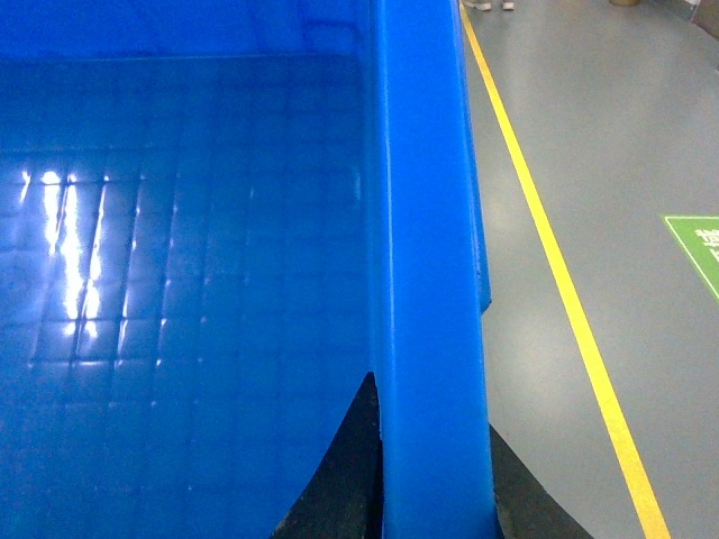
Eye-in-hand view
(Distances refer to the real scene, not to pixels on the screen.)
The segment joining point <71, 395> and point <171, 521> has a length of 3.2 in.
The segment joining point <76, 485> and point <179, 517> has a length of 2.1 in.
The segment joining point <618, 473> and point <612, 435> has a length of 3.8 in.
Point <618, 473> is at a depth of 45.0 in.
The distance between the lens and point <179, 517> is 8.1 in.
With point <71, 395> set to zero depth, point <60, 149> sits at 1.7 in.
